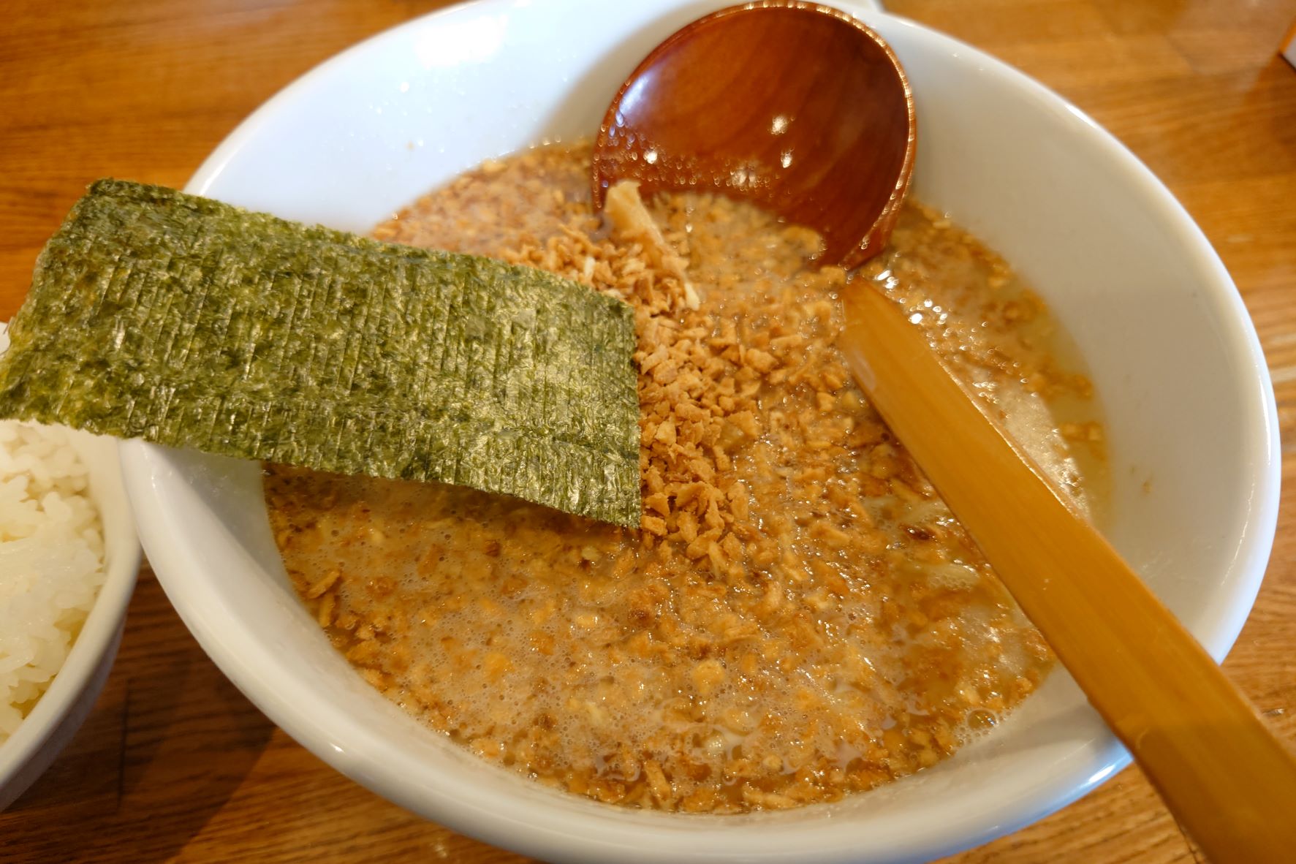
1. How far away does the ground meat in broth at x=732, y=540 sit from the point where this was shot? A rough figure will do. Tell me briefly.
Maybe 17 centimeters.
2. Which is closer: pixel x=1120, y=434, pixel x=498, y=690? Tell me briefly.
Pixel x=498, y=690 is nearer the lens.
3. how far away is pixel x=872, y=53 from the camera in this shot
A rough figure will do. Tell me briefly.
Around 21 centimeters.
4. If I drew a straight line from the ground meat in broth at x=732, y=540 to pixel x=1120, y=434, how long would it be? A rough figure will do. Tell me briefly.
That's roughly 8 centimeters.
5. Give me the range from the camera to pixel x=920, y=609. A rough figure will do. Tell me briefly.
Maybe 17 centimeters.
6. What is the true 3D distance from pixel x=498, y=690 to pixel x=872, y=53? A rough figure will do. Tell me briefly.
Around 16 centimeters, point to point.
